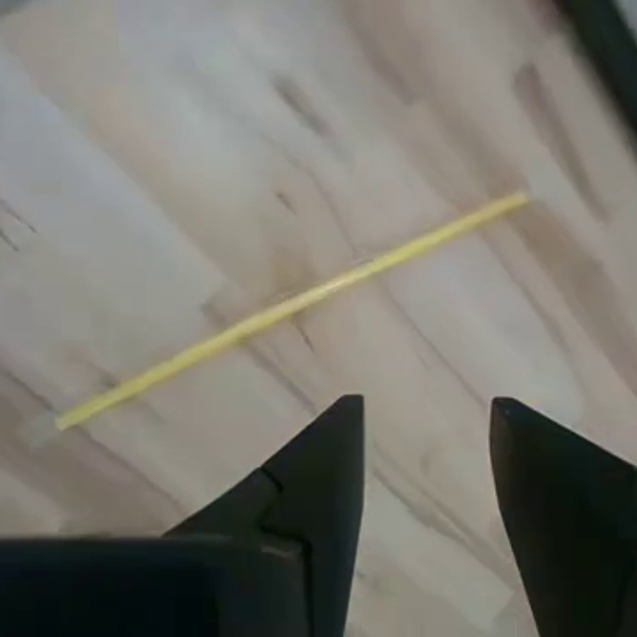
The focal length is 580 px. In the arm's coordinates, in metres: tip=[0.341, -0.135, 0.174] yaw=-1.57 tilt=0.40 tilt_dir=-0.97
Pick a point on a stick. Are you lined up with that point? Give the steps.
Stick: pixel (285, 310)
Going straight down, the gripper lands at: (266, 307)
Gap right in the image ≈ 0.009 m
Gap up in the image ≈ -0.002 m
Image right, in the arm's axes = (cos(yaw), sin(yaw)) = (cos(-1.57), sin(-1.57)) = (0.001, -1.000)
Image up, in the arm's axes = (-sin(yaw), cos(yaw)) = (1.000, 0.001)
Move = gap right × image right + gap up × image up = 0.009 × (0.001, -1.000) + (-0.002) × (1.000, 0.001) = (-0.002, -0.009) m
Target = tip + move = (0.341, -0.135) + (-0.002, -0.009) = (0.339, -0.144) m
Distance to move = √((-0.002)² + (-0.009)²) = 0.009 m
Lined up (within 0.02 m)? 0.009 < 0.02, so yes
